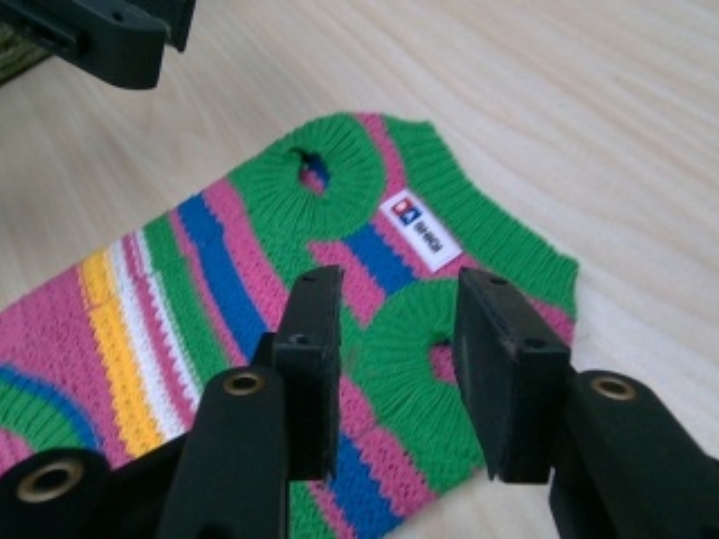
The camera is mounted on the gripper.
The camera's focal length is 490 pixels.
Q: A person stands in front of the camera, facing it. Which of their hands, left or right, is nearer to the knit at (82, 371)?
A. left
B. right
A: B.
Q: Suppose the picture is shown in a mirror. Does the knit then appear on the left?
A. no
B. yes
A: A.
